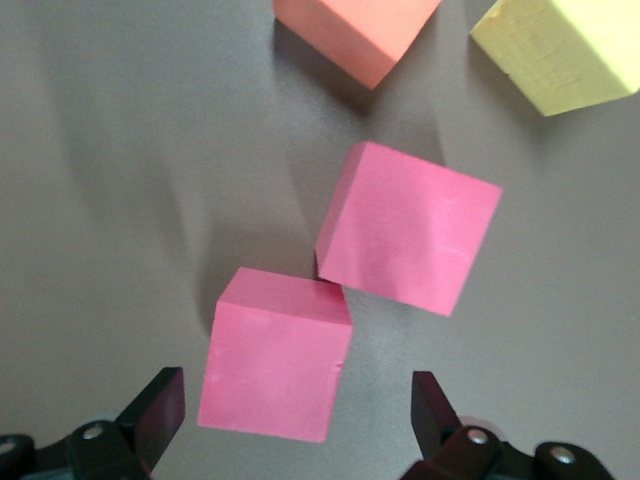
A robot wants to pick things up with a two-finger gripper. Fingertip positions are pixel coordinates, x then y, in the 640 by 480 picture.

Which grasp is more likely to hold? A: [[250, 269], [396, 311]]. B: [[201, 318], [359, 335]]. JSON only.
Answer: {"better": "B", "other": "finger_hits_object"}

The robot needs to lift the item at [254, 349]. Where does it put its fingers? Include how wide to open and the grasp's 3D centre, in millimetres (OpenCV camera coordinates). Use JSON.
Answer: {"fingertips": [[197, 331], [353, 358]], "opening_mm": 82, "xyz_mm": [-24, 52, 200]}

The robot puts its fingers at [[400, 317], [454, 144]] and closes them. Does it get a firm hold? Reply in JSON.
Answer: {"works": true}

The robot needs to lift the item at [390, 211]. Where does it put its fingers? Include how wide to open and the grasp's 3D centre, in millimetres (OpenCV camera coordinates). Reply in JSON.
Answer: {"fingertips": [[371, 296], [429, 147]], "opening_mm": 78, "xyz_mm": [37, -10, 191]}

